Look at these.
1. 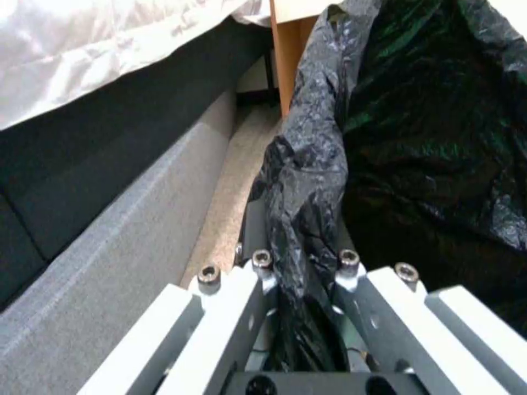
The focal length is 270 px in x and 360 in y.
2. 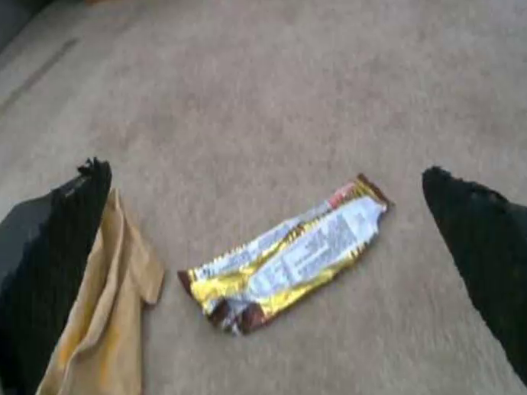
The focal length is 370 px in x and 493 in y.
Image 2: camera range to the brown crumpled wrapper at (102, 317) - 302 mm
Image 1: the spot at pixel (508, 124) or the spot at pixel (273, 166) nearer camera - the spot at pixel (273, 166)
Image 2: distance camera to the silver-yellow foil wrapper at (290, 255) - 354 mm
